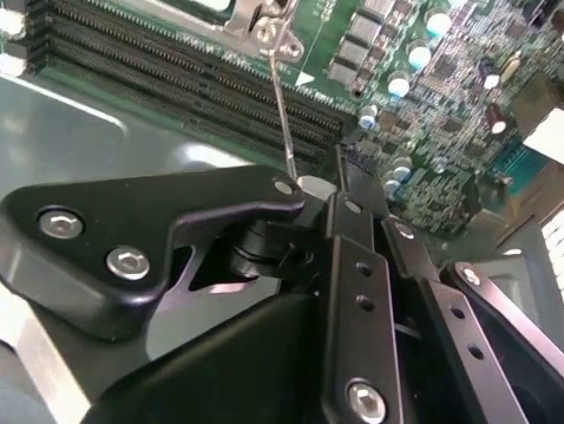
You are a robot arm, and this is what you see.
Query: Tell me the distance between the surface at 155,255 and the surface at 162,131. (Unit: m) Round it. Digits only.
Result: 0.16
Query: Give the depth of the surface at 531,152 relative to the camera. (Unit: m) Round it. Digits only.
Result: 0.19
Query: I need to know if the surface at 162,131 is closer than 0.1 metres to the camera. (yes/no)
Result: No
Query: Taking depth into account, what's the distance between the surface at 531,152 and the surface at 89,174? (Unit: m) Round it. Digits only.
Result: 0.19
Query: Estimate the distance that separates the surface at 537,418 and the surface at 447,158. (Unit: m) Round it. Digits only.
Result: 0.14
